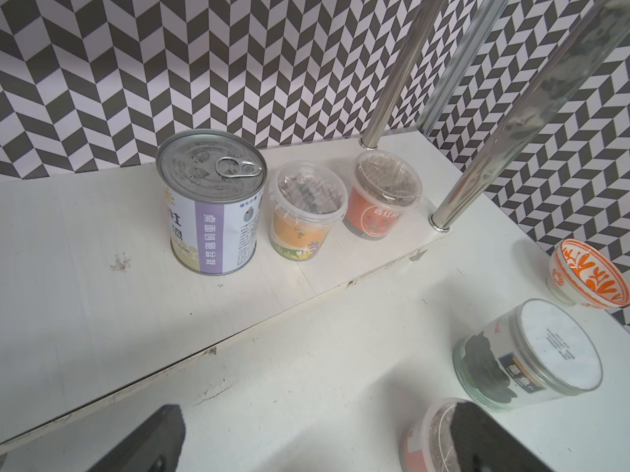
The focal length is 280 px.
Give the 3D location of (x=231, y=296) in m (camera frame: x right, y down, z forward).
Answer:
(-0.069, 0.048, 0.231)

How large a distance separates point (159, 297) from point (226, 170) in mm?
107

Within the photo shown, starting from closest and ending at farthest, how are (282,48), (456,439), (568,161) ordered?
(456,439), (282,48), (568,161)

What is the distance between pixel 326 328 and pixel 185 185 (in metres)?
0.21

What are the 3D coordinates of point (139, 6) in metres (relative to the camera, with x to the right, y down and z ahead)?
(-0.170, -0.207, 0.277)

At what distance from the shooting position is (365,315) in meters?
0.34

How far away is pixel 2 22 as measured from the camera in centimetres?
23.5

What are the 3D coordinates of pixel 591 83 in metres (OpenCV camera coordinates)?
(0.467, -0.244, 0.509)

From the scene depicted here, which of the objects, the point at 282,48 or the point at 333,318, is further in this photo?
the point at 282,48

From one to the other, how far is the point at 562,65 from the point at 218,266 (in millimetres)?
324

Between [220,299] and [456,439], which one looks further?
[220,299]

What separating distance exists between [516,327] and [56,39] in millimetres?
497

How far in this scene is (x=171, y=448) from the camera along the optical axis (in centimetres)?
8.0

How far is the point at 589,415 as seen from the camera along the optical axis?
1.159ft

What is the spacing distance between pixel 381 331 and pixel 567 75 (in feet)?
0.91

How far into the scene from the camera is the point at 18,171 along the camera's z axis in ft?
1.01

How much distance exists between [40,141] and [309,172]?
30.1 cm

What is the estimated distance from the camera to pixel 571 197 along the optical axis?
0.56 meters

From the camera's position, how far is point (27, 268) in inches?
7.69

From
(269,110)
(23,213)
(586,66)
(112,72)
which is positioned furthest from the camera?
(269,110)

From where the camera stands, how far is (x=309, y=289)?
0.26m

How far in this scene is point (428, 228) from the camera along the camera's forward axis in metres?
0.37

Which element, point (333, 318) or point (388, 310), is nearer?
point (333, 318)
